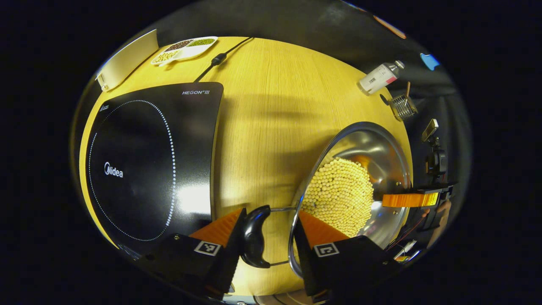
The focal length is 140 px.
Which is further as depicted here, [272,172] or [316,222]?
[272,172]

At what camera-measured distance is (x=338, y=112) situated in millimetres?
229

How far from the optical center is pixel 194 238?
0.062m

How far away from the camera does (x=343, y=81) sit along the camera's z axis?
262mm

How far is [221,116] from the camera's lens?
0.548 ft

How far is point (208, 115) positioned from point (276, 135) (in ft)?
0.314

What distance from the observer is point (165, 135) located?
0.104 m

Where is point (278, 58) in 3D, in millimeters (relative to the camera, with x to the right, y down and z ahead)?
(13, -230, 217)

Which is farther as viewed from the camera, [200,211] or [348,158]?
[348,158]

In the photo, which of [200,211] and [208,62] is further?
[208,62]

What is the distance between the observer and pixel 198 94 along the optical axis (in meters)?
0.119

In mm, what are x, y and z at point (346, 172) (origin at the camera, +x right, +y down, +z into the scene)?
(118, 32, 192)

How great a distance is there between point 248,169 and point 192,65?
0.244m

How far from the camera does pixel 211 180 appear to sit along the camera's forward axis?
11.3cm

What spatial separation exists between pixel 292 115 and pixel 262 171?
10.6cm

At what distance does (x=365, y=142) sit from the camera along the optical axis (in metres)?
0.173

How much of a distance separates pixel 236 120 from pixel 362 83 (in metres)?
0.360

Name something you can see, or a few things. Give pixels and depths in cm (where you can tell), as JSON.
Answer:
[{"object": "pot", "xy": [381, 148], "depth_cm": 17.1}, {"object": "wire holder", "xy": [402, 106]}, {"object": "induction cooktop", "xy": [139, 161]}, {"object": "bottle", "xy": [379, 77]}, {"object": "table", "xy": [271, 118], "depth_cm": 18.5}]
